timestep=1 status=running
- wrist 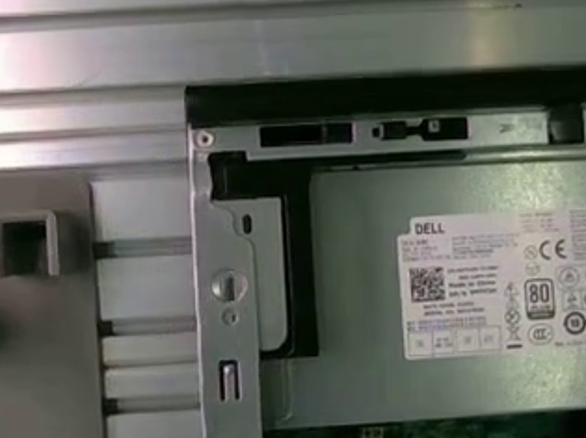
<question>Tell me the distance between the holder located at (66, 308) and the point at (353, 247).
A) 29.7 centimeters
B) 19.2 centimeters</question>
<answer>B</answer>
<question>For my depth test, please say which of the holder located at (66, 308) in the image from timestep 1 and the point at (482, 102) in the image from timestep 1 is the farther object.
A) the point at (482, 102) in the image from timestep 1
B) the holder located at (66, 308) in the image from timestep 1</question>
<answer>B</answer>
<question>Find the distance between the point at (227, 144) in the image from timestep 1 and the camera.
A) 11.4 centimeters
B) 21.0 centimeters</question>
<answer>B</answer>
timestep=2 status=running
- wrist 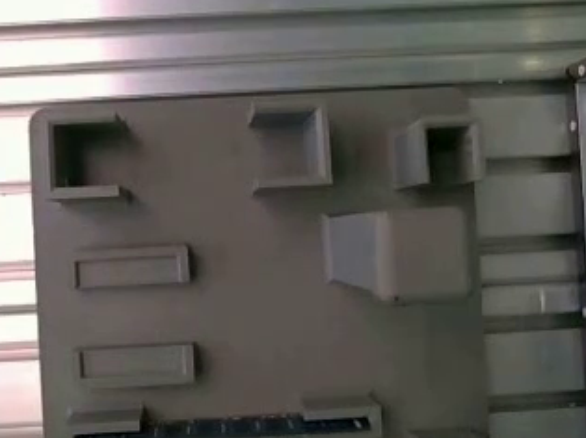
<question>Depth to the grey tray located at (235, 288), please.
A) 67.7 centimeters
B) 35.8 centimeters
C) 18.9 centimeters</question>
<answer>B</answer>
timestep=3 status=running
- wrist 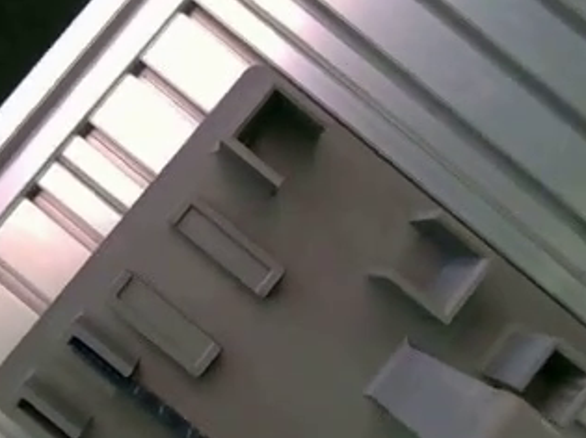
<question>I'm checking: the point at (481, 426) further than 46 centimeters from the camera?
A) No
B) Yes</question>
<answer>A</answer>
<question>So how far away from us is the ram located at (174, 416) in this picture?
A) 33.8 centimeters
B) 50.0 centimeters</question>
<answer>A</answer>
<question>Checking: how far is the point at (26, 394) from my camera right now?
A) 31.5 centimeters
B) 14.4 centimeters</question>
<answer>A</answer>
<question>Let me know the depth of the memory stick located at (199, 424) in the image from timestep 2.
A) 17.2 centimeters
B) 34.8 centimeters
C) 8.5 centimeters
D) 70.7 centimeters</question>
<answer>B</answer>
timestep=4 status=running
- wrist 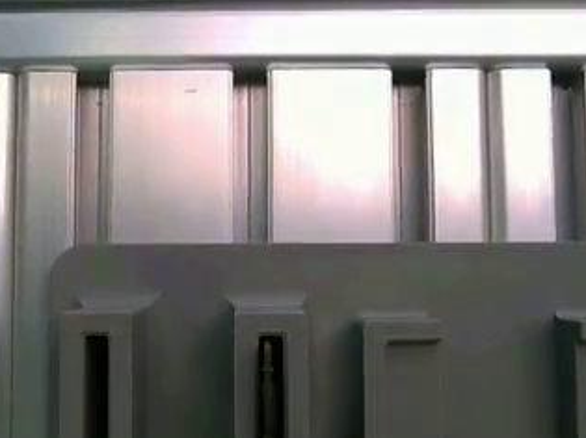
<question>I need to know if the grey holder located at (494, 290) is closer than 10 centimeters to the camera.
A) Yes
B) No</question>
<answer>B</answer>
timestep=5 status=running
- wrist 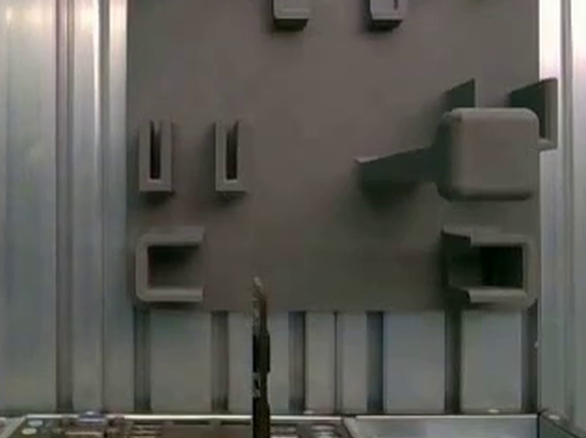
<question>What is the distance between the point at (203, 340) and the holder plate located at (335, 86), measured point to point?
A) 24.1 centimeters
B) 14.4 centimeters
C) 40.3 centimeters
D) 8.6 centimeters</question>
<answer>B</answer>
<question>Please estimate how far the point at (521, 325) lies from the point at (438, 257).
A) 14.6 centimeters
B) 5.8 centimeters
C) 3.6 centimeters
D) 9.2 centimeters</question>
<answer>B</answer>
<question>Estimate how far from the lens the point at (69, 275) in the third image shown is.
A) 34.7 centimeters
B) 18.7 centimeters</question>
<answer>A</answer>
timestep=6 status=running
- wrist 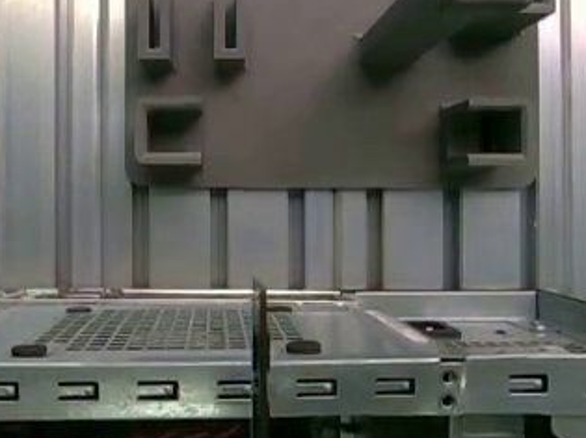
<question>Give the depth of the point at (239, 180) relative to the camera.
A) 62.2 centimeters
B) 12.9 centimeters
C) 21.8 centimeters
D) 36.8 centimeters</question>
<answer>D</answer>
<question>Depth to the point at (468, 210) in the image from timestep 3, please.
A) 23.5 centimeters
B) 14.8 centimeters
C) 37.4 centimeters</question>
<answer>C</answer>
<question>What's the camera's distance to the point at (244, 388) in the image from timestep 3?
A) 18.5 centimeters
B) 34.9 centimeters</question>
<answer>B</answer>
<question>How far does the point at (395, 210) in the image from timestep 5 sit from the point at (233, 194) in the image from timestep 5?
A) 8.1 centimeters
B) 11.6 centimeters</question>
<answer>A</answer>
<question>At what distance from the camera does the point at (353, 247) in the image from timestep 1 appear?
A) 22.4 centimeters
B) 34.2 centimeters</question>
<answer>A</answer>
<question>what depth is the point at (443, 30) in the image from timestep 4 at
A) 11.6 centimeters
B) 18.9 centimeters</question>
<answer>B</answer>
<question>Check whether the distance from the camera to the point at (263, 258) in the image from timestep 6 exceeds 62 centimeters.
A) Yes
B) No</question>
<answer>B</answer>
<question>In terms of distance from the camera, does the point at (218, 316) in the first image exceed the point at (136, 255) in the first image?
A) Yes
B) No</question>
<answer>B</answer>
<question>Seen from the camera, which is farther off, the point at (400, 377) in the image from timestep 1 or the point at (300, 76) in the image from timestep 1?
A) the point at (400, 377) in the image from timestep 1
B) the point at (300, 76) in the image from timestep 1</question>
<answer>B</answer>
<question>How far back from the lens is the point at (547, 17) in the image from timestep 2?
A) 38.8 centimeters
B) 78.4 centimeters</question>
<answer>A</answer>
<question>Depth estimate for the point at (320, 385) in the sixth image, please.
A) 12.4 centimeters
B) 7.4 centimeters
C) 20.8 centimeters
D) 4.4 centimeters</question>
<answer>C</answer>
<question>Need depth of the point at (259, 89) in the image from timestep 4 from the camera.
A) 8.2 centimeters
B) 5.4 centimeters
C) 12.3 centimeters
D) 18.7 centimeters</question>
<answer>D</answer>
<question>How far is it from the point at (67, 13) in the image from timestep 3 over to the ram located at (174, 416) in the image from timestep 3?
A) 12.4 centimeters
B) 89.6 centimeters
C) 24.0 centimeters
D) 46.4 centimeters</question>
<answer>B</answer>
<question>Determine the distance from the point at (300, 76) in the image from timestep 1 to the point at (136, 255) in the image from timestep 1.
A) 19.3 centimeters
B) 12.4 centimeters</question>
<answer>B</answer>
